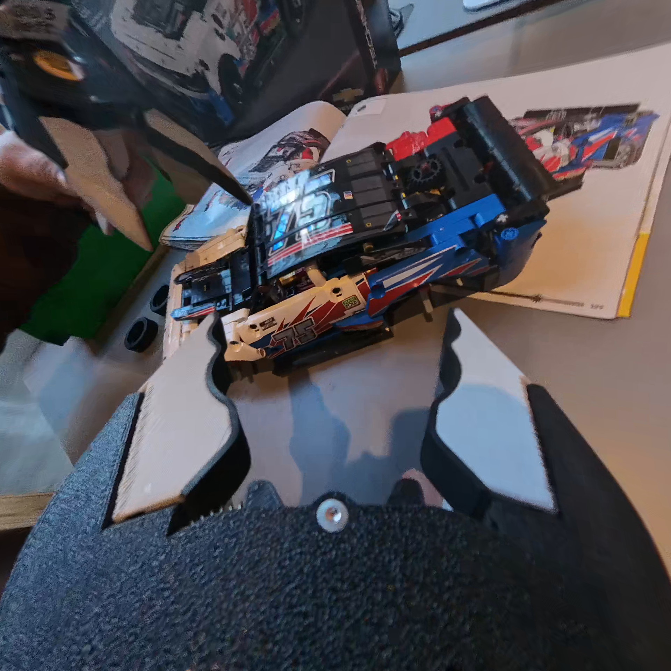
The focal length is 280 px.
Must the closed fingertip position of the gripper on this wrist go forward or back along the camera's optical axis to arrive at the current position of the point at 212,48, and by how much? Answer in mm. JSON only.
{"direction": "forward", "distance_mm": 182}

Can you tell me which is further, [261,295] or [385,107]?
[385,107]

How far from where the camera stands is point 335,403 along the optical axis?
0.654 feet

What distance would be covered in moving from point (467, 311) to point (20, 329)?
20.46 inches

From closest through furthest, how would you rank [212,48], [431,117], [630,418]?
1. [630,418]
2. [431,117]
3. [212,48]

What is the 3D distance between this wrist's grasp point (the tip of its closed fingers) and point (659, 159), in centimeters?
20.6

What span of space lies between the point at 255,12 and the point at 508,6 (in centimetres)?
25.2

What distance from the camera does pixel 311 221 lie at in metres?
0.17

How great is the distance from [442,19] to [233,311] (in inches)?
16.46

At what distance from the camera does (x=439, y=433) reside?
7.2cm

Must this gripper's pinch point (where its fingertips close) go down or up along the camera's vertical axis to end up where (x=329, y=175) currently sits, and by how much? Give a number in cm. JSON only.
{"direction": "up", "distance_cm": 8.8}

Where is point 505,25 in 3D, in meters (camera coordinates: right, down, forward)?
(0.164, -0.298, 0.271)

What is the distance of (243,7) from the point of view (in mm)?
281

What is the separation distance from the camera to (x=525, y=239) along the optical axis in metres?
0.14

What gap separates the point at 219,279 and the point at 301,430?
0.13 meters

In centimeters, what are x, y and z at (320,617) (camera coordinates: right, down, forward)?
(-0.2, 4.0, 4.0)

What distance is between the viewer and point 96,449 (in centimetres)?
6.7

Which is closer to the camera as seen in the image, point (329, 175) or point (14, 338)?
point (329, 175)

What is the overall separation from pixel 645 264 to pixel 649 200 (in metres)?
0.04

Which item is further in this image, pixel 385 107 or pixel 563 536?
pixel 385 107

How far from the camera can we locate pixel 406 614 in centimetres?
4.1

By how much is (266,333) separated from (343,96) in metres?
0.30

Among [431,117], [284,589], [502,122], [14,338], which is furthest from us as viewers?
[14,338]

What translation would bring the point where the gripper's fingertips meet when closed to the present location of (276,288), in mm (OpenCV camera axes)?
(-38, -17, 33)

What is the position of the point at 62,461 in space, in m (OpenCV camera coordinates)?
(-1.623, 0.748, 1.671)

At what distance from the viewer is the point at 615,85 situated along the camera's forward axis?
0.615 feet

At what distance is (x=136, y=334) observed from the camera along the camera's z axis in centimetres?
35.7
